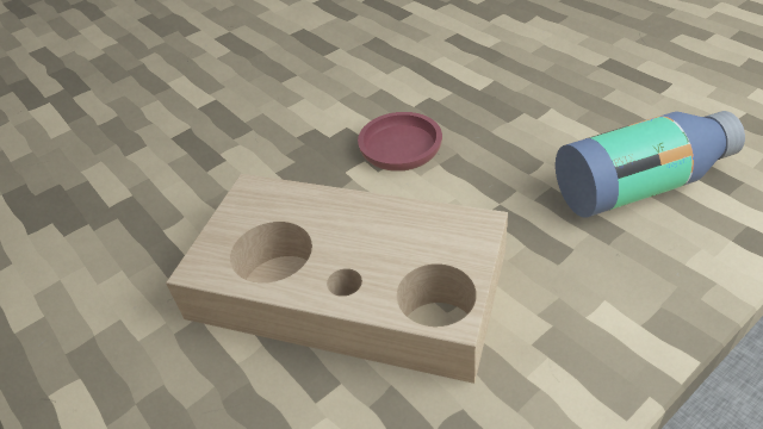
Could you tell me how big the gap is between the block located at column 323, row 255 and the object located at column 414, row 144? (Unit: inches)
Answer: Approximately 2 inches.
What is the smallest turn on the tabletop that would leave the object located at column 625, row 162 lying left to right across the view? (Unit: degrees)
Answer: Approximately 19 deg.
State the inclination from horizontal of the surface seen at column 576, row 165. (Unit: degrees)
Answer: Approximately 90 deg.
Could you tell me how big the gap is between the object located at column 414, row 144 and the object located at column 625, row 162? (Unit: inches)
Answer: Approximately 3 inches.
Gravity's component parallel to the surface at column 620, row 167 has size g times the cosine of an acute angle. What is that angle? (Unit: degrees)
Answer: Approximately 47 deg.
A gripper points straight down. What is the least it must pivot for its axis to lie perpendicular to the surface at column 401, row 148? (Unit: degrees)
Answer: Approximately 0 deg.
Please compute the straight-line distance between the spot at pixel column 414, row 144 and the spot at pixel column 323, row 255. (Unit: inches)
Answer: Approximately 6 inches.
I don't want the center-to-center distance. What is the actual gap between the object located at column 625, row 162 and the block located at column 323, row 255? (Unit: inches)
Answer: Approximately 2 inches.
